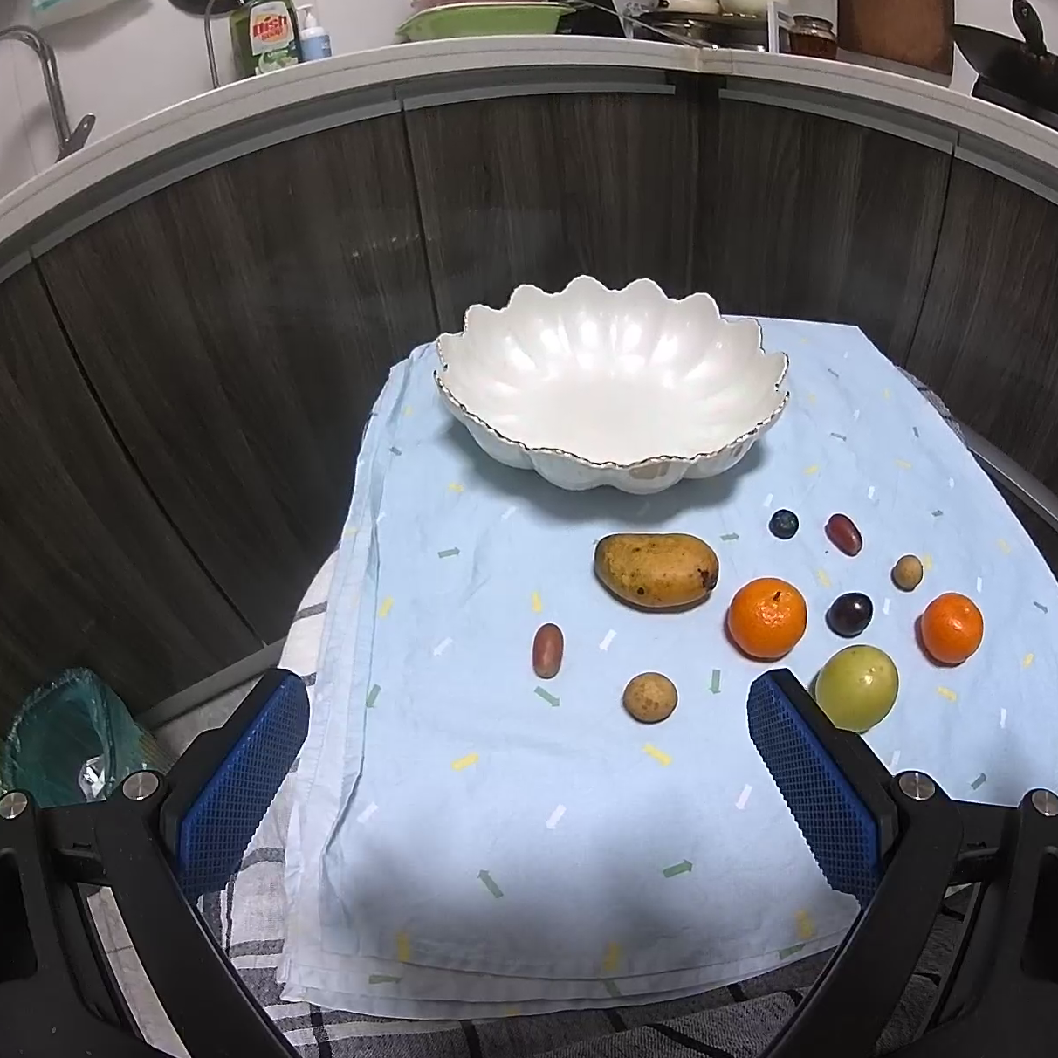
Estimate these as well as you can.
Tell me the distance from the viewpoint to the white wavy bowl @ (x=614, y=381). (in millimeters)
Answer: 480 millimeters.
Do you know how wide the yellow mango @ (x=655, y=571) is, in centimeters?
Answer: 4.6 centimeters.
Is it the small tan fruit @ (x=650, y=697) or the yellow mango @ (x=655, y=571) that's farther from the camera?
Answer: The yellow mango.
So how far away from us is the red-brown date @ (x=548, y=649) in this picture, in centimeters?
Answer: 29.0 centimeters.
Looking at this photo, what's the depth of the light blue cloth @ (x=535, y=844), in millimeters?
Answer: 225 millimeters.
